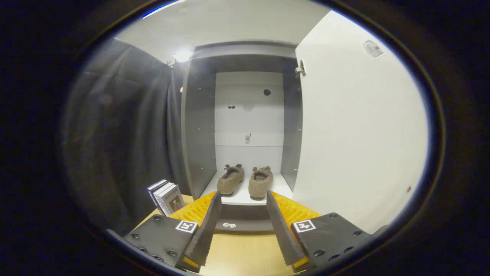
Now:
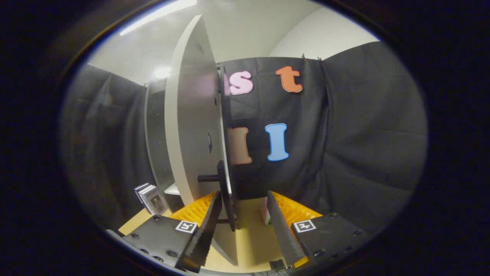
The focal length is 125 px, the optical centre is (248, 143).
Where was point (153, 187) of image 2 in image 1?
[172, 185]
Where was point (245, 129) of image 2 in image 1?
hidden
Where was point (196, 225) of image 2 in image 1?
on the gripper
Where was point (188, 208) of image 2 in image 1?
on the gripper
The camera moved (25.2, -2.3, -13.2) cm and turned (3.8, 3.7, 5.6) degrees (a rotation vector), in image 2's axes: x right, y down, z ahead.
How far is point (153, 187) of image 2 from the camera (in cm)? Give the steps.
Match in image 1: (172, 185)
Lens distortion: too large to triangulate
Estimated depth ~ 64.1 cm
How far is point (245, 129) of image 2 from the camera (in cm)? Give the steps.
Match in image 1: hidden, so can't triangulate
Estimated depth ~ 96.8 cm
